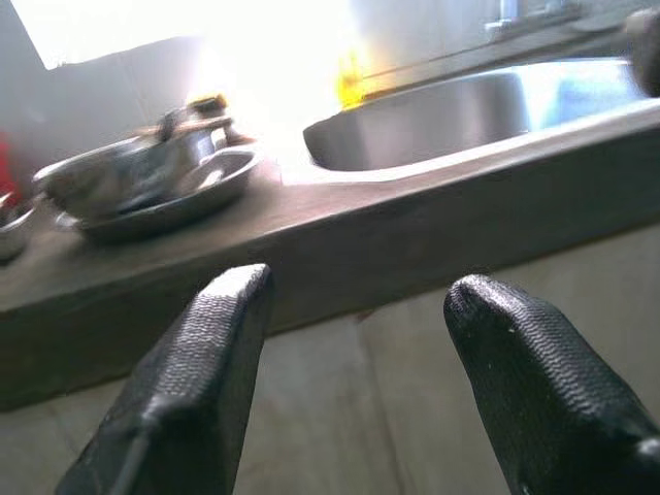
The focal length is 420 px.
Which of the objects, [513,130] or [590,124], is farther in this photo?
[513,130]

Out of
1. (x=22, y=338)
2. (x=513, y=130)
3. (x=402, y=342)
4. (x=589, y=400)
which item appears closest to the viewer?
(x=589, y=400)

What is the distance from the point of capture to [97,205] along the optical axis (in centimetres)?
30.6

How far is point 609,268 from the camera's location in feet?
1.147

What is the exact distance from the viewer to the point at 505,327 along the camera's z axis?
2.99 inches

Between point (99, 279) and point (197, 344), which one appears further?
point (99, 279)

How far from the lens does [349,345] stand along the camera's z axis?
1.154ft

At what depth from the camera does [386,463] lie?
422mm

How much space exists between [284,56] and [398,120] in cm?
23.1

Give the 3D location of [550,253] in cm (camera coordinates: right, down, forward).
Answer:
(17.0, 0.5, 32.8)

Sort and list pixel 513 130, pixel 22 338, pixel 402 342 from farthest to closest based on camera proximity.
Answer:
pixel 513 130 > pixel 402 342 > pixel 22 338

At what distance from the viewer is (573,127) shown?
31.8 centimetres

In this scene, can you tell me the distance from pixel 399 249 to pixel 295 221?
7.6 cm

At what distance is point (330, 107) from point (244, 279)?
0.694m

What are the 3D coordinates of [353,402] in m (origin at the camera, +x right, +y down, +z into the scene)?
(0.018, 0.141, 0.380)

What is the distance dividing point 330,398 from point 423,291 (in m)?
0.132

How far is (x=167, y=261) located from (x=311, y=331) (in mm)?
124

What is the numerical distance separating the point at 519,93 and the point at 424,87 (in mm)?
156

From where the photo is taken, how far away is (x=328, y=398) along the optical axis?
1.230 ft

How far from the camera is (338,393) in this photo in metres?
0.373

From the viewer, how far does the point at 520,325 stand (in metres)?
0.072

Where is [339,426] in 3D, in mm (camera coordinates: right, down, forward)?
(6, 168, 391)

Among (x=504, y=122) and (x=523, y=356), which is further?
(x=504, y=122)
